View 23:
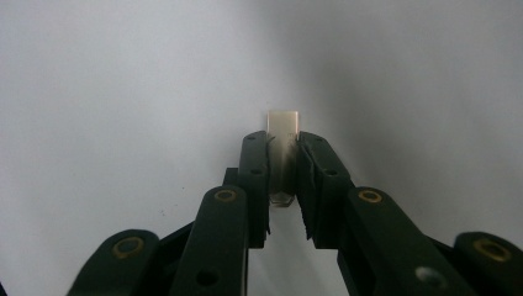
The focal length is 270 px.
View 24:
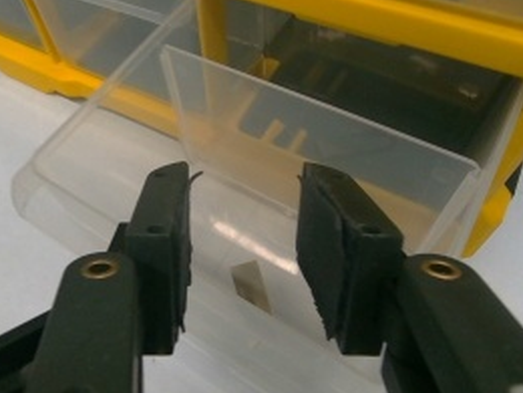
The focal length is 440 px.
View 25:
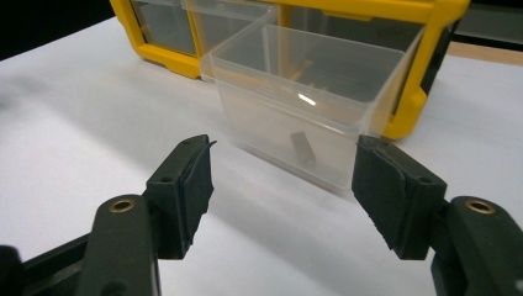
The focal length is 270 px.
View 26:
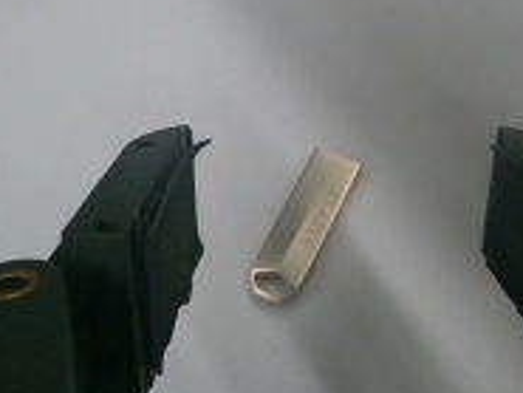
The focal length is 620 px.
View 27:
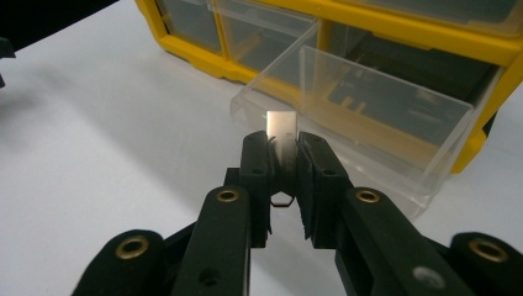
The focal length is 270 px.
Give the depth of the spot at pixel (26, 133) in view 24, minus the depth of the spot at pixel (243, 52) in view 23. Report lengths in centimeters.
15.1cm.

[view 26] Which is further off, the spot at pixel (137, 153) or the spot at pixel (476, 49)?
The spot at pixel (476, 49).

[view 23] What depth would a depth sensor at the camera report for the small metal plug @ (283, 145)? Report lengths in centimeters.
About 9.4cm.

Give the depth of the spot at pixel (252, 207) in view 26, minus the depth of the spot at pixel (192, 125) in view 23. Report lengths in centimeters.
3.9cm.

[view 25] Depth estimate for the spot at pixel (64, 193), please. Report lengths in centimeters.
About 23.7cm.

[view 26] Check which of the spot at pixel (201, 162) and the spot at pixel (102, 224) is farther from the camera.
The spot at pixel (201, 162).

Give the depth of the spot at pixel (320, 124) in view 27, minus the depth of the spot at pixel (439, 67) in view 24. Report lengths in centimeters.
9.2cm.

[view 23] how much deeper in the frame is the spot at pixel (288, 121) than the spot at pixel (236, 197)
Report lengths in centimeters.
About 2.9cm.

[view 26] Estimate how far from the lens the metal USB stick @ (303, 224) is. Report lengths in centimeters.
About 14.6cm.

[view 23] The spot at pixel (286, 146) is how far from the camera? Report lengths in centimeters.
About 9.4cm.

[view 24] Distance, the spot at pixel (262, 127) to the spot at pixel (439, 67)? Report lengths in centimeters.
About 6.9cm.

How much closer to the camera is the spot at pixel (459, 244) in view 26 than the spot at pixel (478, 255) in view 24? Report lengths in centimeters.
8.4cm.

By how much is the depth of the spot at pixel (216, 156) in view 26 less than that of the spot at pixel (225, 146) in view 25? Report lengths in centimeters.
10.9cm.

